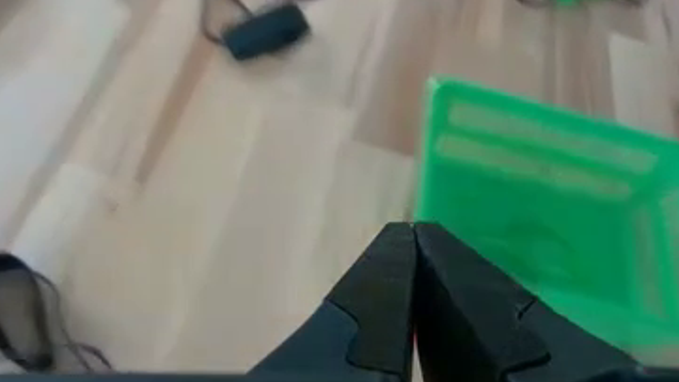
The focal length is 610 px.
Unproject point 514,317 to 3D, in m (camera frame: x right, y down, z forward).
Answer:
(0.020, 0.014, 0.070)

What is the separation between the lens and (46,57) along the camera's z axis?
0.35m

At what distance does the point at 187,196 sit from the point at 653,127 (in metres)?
0.31

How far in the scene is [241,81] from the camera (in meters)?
0.36

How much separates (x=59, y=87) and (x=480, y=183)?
24.3cm

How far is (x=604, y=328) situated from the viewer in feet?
0.90

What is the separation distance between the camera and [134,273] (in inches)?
11.50

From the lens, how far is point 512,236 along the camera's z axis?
0.34 m

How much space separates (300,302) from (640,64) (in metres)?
0.32

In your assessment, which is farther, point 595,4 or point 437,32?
point 595,4

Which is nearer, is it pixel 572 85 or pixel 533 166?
pixel 533 166

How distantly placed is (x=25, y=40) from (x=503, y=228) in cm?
29.2

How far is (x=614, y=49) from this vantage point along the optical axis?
445 mm

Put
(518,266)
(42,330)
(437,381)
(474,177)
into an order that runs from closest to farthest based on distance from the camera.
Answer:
(437,381) → (42,330) → (518,266) → (474,177)

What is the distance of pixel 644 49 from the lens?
17.78 inches

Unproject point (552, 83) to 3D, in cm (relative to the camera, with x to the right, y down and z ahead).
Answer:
(14.7, -7.4, 41.3)

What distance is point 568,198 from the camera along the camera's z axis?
14.00 inches

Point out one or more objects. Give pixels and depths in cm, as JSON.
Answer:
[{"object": "green basket", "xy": [572, 209], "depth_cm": 35.5}]
